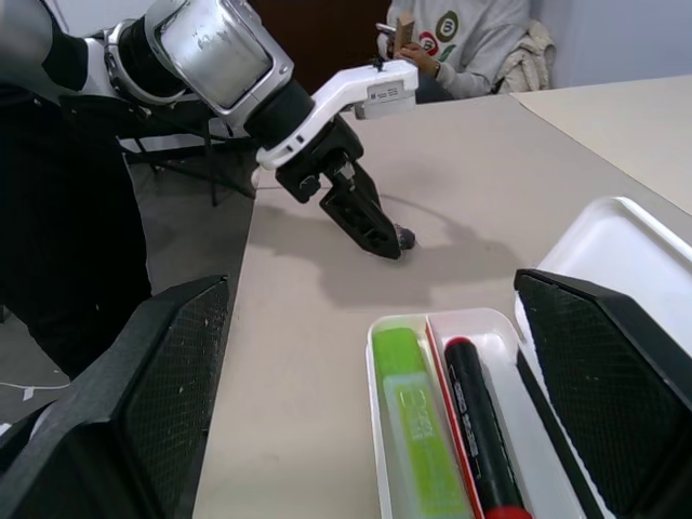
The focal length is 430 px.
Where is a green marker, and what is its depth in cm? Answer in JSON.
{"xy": [436, 494], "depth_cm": 18.2}
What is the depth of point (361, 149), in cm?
29.5
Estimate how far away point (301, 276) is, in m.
0.35
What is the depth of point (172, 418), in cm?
6.9
